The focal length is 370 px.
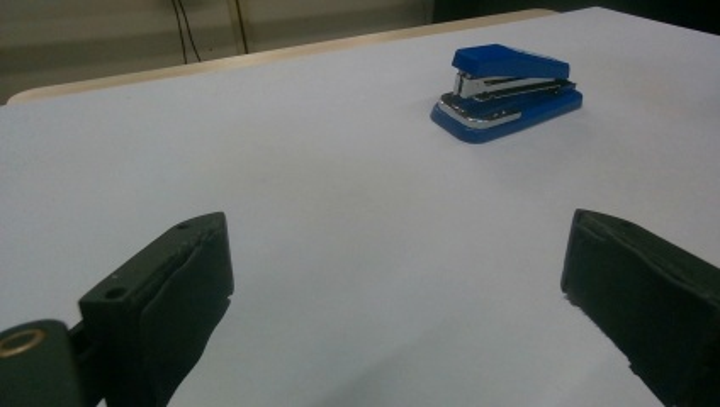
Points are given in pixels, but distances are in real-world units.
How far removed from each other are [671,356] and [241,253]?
176mm

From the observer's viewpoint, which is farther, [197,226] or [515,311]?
[515,311]

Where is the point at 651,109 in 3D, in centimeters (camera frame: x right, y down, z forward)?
(25.6, -8.3, 32.2)

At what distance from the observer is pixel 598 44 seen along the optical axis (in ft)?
1.465

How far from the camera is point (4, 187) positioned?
0.236 metres

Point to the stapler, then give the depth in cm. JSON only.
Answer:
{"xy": [508, 89], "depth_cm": 28.9}

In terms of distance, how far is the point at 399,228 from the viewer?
21.1cm

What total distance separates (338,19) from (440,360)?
163.4 centimetres

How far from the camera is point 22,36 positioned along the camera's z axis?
1041mm

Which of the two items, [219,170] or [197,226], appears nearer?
[197,226]

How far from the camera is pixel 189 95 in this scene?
0.336m

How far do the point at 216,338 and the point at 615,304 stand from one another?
0.482 feet

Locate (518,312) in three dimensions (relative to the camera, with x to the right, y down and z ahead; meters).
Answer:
(0.073, 0.051, 0.170)

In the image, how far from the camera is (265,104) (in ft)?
1.064

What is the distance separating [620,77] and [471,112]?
0.216 meters

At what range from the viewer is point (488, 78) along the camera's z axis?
0.276m

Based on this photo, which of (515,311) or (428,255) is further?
(428,255)

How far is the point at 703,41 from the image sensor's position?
458 millimetres
